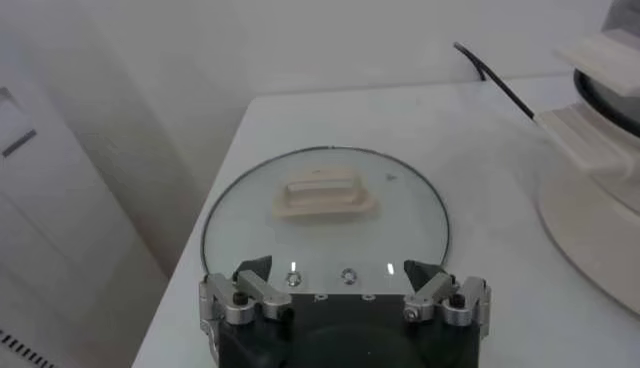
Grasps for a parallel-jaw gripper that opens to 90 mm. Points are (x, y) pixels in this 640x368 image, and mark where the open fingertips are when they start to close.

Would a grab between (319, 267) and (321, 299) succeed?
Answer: No

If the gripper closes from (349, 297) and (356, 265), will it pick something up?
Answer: Yes

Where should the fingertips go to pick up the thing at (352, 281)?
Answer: [[347, 265], [351, 297]]

